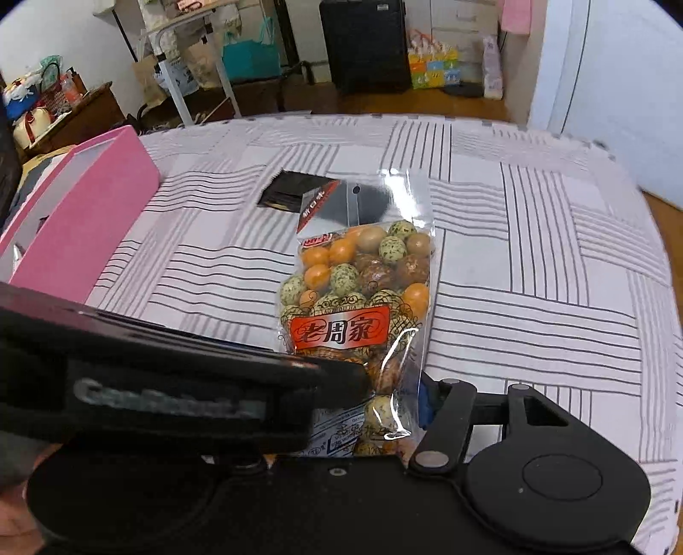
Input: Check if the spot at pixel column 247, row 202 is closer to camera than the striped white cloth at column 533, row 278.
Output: No.
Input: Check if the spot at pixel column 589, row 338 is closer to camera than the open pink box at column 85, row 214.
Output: Yes.
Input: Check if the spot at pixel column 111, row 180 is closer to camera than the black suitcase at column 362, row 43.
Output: Yes.
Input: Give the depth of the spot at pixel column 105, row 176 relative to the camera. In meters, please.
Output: Somewhere near 0.303 m.
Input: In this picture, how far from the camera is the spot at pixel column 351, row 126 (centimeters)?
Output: 40.8 cm.
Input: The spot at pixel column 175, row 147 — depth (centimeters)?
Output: 47.5 cm.
